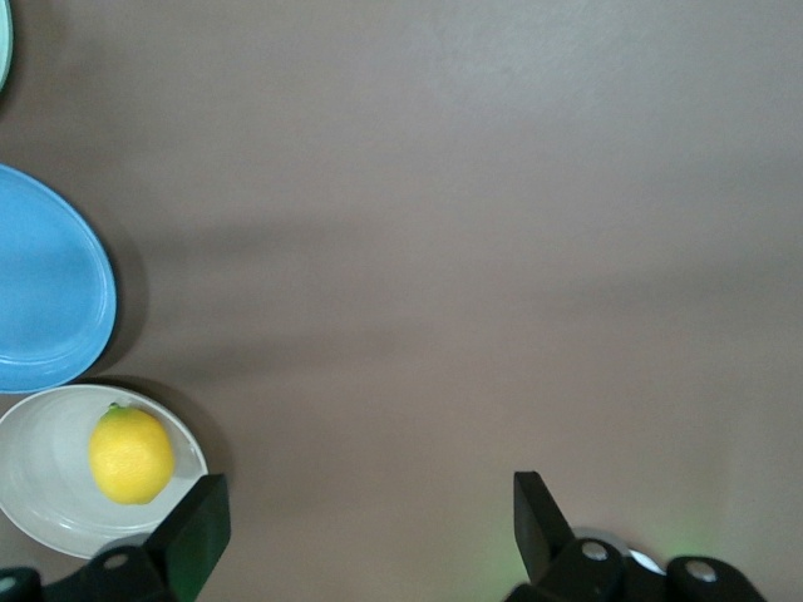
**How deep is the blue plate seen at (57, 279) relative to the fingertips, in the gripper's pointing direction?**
About 25.9 centimeters.

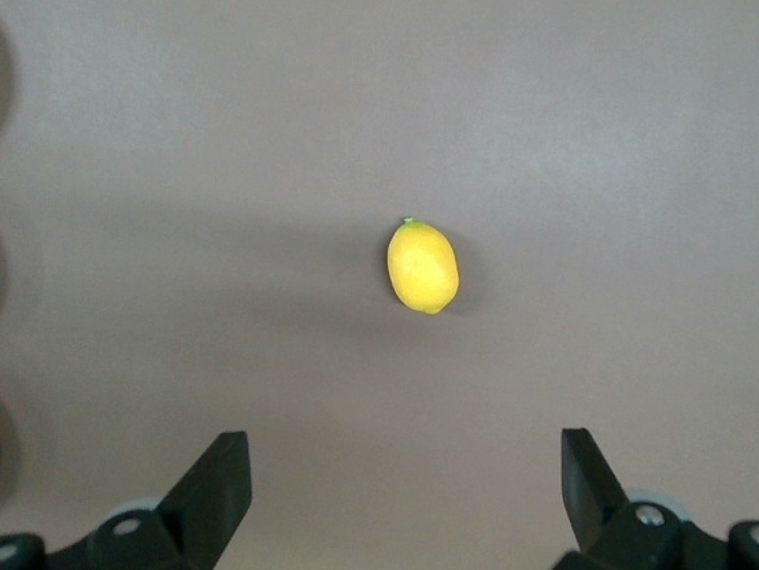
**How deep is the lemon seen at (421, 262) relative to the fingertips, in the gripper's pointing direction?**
About 30.7 centimeters.

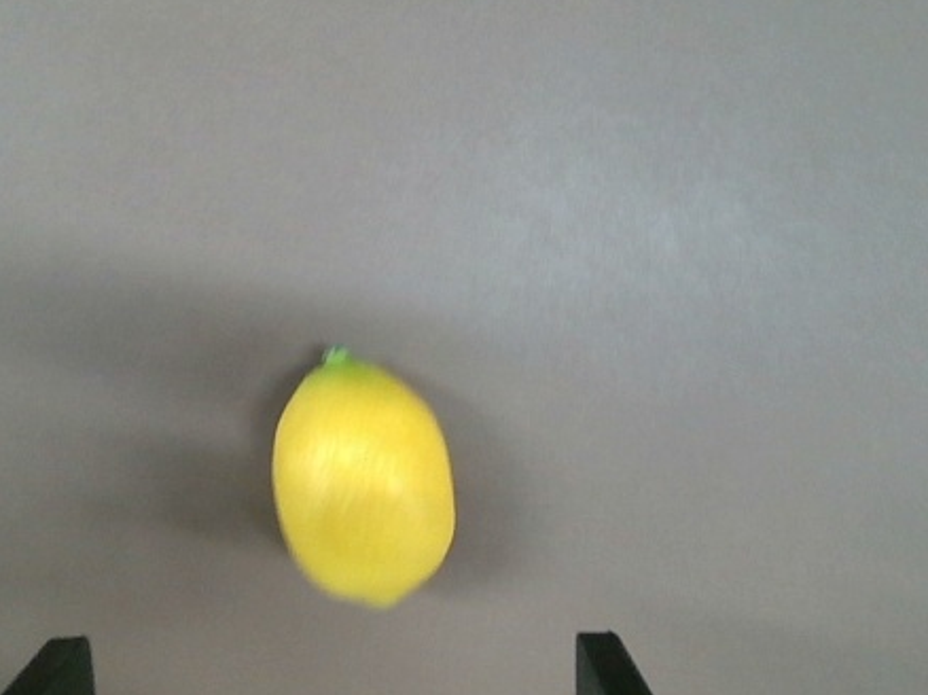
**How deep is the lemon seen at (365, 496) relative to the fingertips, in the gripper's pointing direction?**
About 10.2 centimeters.

